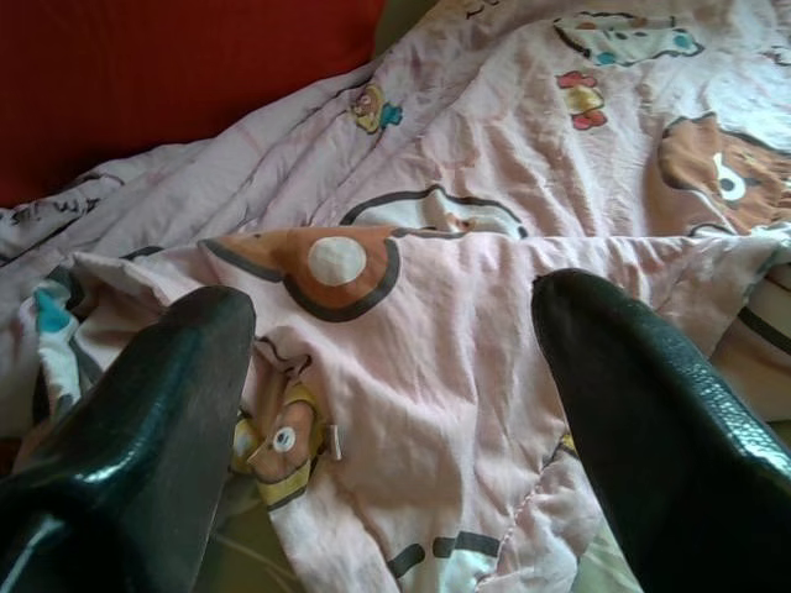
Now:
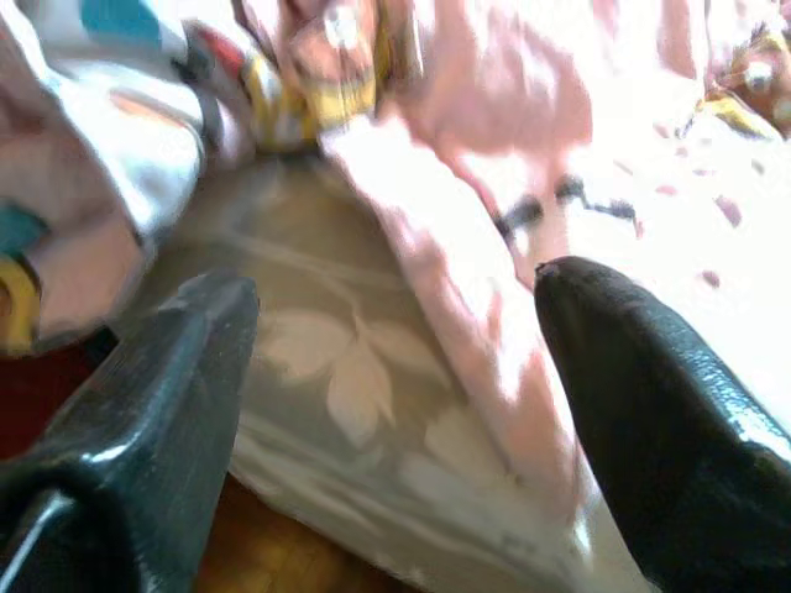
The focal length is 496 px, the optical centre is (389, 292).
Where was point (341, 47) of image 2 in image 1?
[286, 441]
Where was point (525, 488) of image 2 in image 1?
out of view
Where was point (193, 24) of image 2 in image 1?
hidden
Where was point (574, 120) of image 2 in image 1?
[447, 483]
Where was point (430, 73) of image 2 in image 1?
[347, 452]
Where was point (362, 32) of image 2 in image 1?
[301, 428]
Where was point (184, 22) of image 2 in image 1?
hidden
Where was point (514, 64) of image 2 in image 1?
[405, 447]
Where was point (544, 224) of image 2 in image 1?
[420, 565]
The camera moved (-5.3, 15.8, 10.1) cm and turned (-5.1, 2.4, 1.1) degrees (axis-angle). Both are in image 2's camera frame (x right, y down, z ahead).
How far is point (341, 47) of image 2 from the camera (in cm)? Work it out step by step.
Same point in image 1: (286, 441)
Lens distortion: small
Without the rotation = (286, 441) rotated by (5.1, -2.4, -1.1) degrees = (269, 397)
Parallax in y = 397 - 47 = 350 px
Pixels from centre = 397 - 292 = 105 px
Depth = (focal length * move down - pixels from centre * move ahead) / parallax = (496 * 15.8 - 105 * 10.1) / 350 = (7836.8 - 1060.5) / 350 = 6776.3 / 350 = 19.4 cm
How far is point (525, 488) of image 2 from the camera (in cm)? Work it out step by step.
Same point in image 1: out of view, so can't triangulate
Depth: about 18.6 cm
